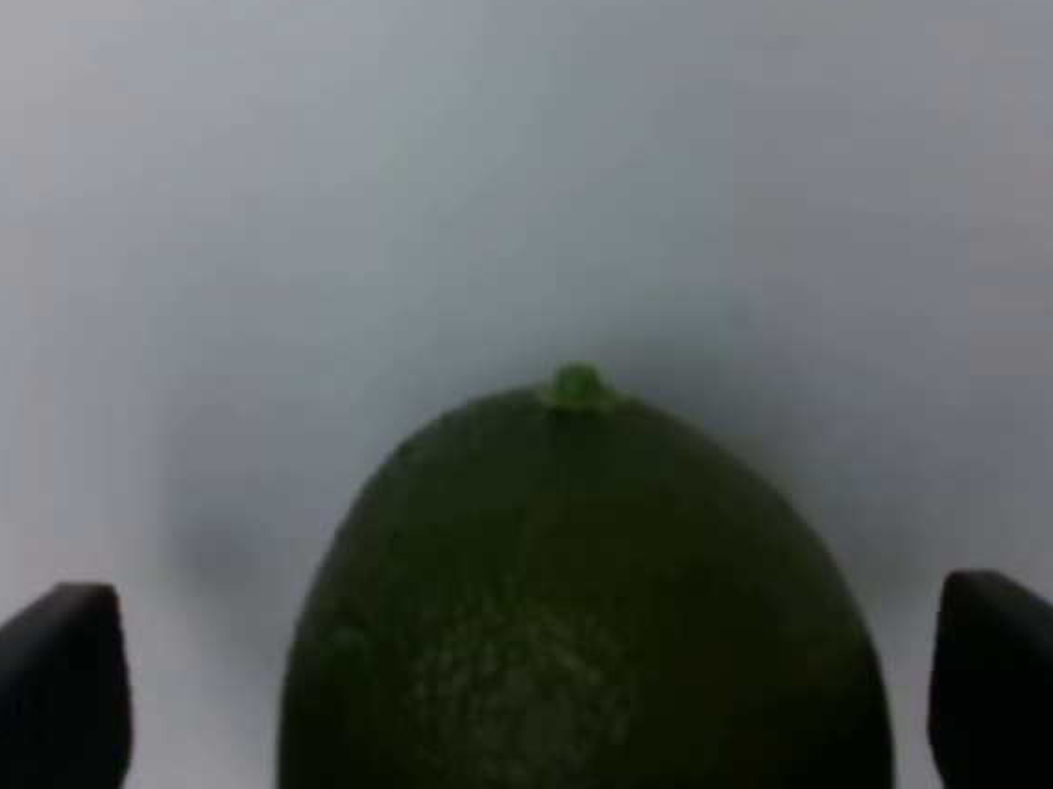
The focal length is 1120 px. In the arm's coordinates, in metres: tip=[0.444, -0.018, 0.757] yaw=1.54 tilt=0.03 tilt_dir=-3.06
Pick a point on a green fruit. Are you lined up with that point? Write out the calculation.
Green fruit: at (580, 614)
Going straight down, the gripper lands at: (514, 502)
Gap right in the picture: about 0.002 m
Gap up in the picture: about 0.019 m (measured parallel to the ground, though from here the point appears below the landing spot)
Picture right, in the arm's axes = (cos(yaw), sin(yaw)) = (cos(1.54), sin(1.54)) = (0.031, 1.000)
Picture up, in the arm's axes = (-sin(yaw), cos(yaw)) = (-1.000, 0.031)
Move = gap right * picture right + gap up * picture up = 0.002 * (0.031, 1.000) + 0.019 * (-1.000, 0.031) = (-0.019, 0.003) m
Target = tip + move = (0.444, -0.018) + (-0.019, 0.003) = (0.425, -0.015) m
Length of the move = sqrt((-0.019)^2 + 0.003^2) = 0.019 m
Lined up (within 0.02 m)? 0.019 < 0.02, so yes
